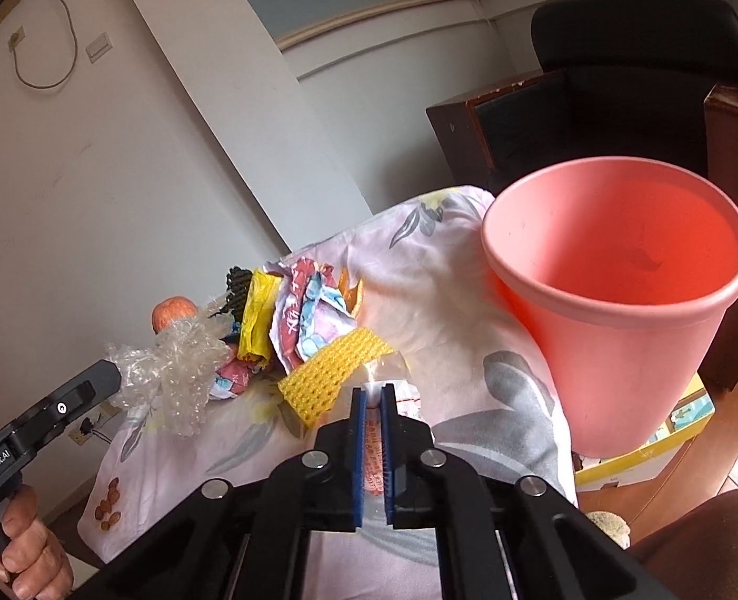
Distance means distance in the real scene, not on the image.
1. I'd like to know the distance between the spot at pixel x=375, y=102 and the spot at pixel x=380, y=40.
Roughly 26.4 centimetres.
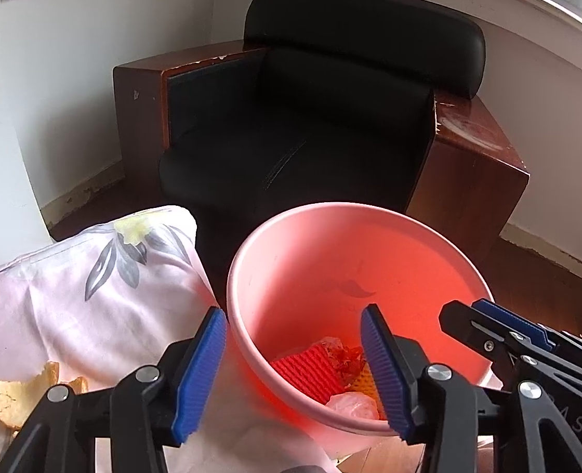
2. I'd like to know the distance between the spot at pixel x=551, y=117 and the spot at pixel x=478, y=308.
Roughly 116.3 centimetres.
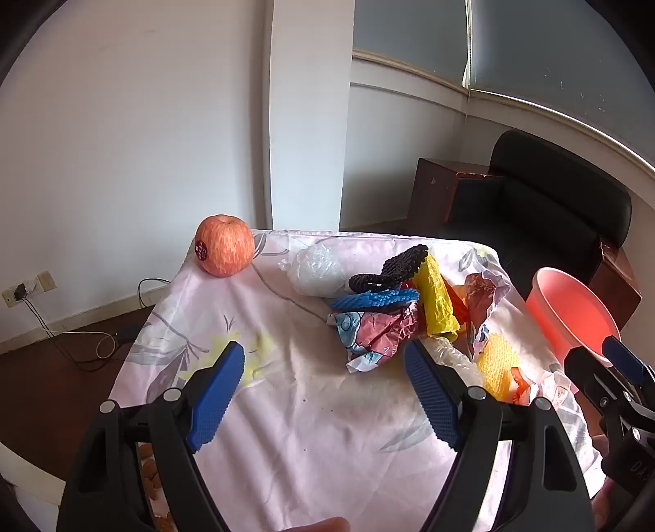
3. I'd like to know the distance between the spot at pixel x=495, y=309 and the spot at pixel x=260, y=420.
Roughly 31.3 centimetres.
